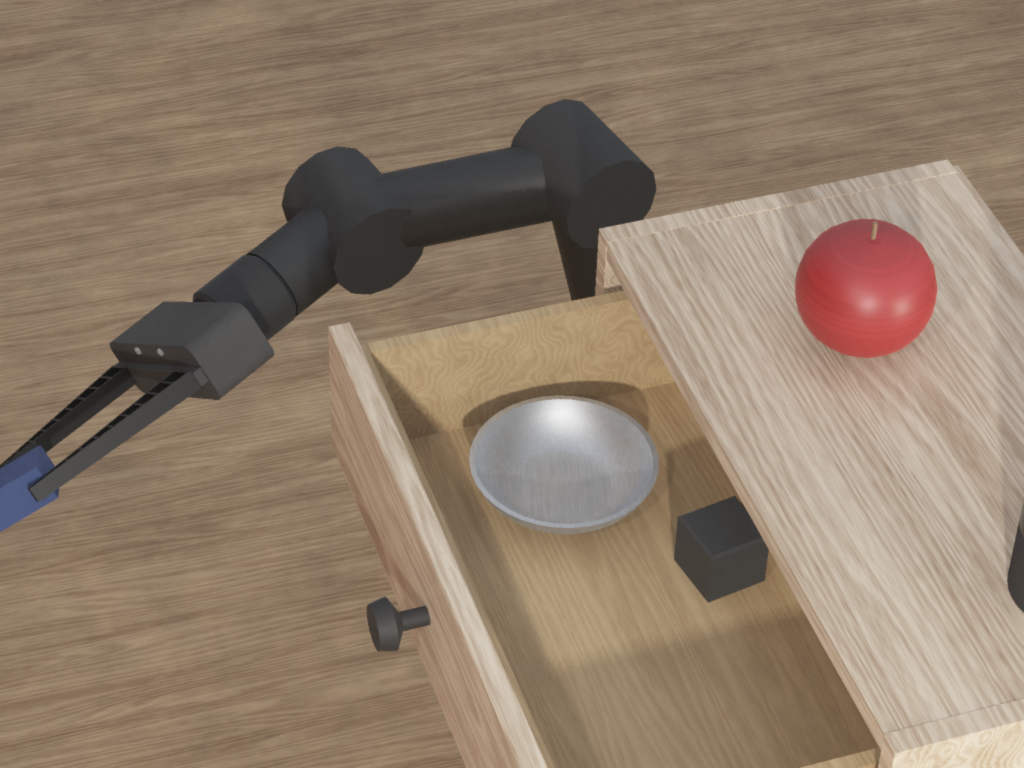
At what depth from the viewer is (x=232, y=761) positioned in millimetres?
1895

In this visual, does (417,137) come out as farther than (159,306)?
Yes

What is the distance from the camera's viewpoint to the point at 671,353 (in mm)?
1427

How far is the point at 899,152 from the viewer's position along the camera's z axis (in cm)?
241.7

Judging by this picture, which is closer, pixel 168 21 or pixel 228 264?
pixel 228 264

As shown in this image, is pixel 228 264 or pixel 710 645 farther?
pixel 228 264

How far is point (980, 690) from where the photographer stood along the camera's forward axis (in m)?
1.261

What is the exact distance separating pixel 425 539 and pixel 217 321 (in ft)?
1.038

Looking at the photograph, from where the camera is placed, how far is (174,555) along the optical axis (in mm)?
2037

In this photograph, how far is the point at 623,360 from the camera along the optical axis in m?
1.533

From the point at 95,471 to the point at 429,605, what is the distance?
79.6cm

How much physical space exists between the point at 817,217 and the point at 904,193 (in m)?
0.055

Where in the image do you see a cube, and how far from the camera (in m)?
(720, 549), 1.414 m

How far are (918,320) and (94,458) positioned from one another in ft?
1.610

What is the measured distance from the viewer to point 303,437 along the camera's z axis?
2.133m

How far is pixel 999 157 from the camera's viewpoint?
2415 mm

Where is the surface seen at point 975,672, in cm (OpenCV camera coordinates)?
(21.4, 13.3, 126.9)

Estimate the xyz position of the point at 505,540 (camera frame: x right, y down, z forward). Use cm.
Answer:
(-0.3, 8.3, 146.4)
